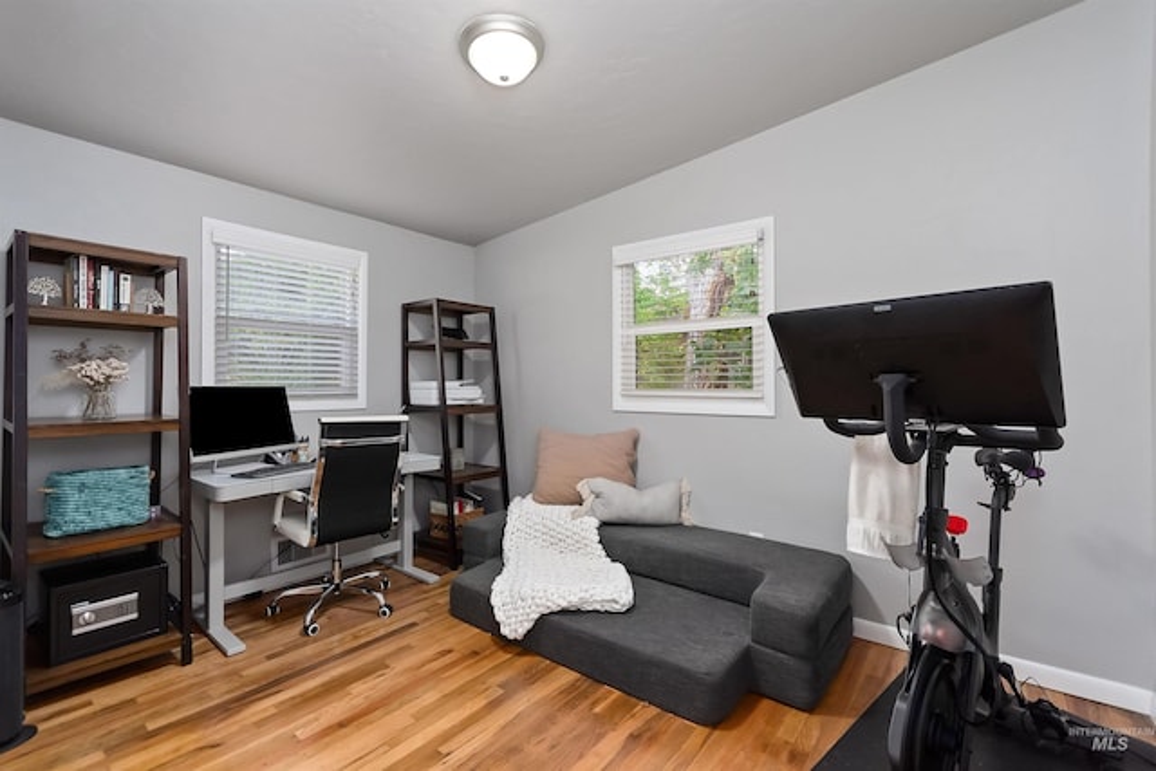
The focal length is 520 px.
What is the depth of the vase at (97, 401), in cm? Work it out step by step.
Edges: (98, 386), (98, 420)
Real size ≈ 15.7 cm
Apparent size = 420 - 386 = 34 px
Depth = focal length * real size / apparent size = 520 * 15.7 / 34 = 240.1 cm
